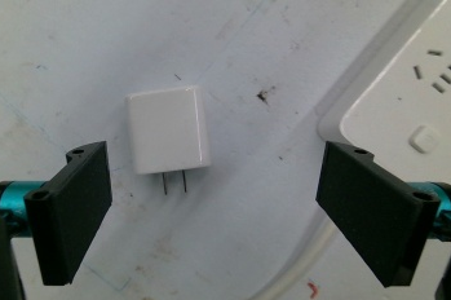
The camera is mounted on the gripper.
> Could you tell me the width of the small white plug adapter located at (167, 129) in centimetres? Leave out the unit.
4.5
